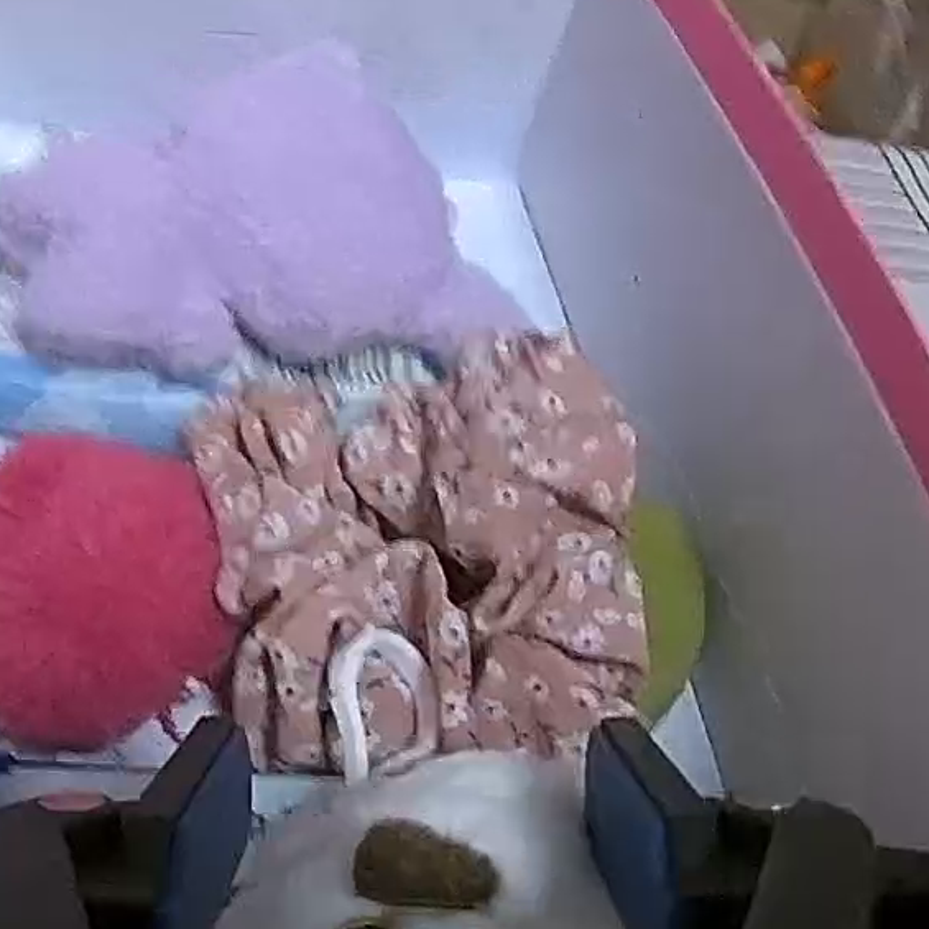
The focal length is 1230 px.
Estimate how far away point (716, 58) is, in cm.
25.6
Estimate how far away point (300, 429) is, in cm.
24.8
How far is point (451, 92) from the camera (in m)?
0.341
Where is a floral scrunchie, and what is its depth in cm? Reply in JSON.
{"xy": [441, 550], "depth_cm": 22.8}
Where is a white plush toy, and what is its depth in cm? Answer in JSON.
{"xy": [441, 911], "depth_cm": 13.2}
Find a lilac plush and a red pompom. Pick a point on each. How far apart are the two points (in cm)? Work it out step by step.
Lilac plush: pixel (227, 221), depth ≈ 26.4 cm
Red pompom: pixel (87, 591), depth ≈ 21.8 cm
Gap in the image plane ≈ 7.9 cm
Depth gap = 26.4 − 21.8 = 4.6 cm
Total distance = √(gap in the image plane² + depth gap²) = √(7.9² + 4.6²) = 9.1 cm
